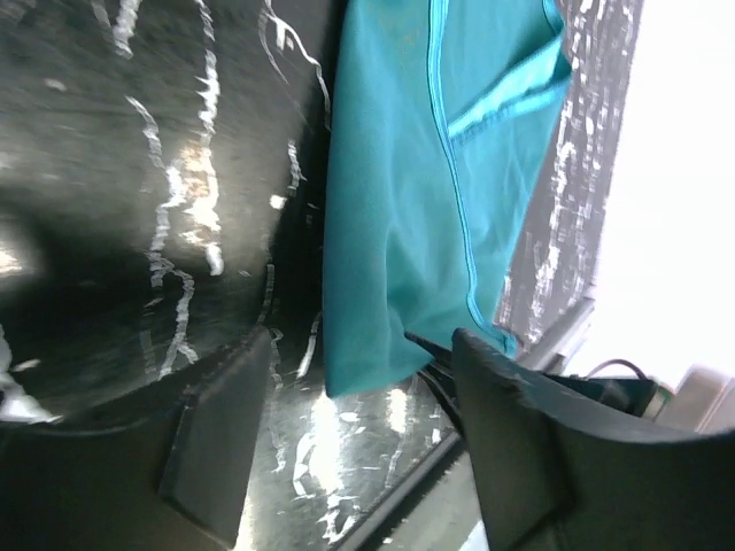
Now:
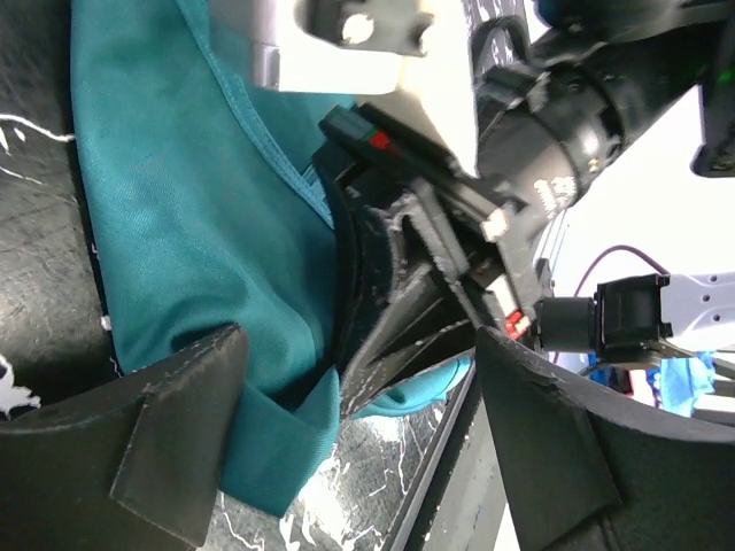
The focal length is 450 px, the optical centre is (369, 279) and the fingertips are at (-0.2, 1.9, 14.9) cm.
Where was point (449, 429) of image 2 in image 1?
[437, 457]
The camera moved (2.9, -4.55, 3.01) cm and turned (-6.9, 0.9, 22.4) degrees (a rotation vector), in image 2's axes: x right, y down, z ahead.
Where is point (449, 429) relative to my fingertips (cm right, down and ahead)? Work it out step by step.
Same point in image 1: (437, 457)
Lens distortion: small
Without the rotation = (437, 457) rotated by (6.9, -0.9, -22.4) degrees = (478, 362)
Shift in y = 362 − 429 = -67 px
Pixels from centre = 362 − 279 = 83 px
Depth = (focal length × move down − pixels from centre × move ahead) ÷ shift = (450 × (-4.55) − 83 × 3.01) ÷ (-67) = (-2047.5 − 249.83) ÷ (-67) = -2297.33 ÷ (-67) = 34.3 cm
Right of the camera = (x − centre x) × depth ÷ focal length = (449 − 369) × 34.3 ÷ 450 = 6.1 cm
Down from the camera = (y − centre y) × depth ÷ focal length = (429 − 279) × 34.3 ÷ 450 = 11.4 cm
From the fingertips = (right, down, depth) − fingertips = (6.1, 11.4, 34.3) − (-0.2, 1.9, 14.9) = (6.3, 9.5, 19.4) cm
If I closed now, would that point be between the fingertips? no
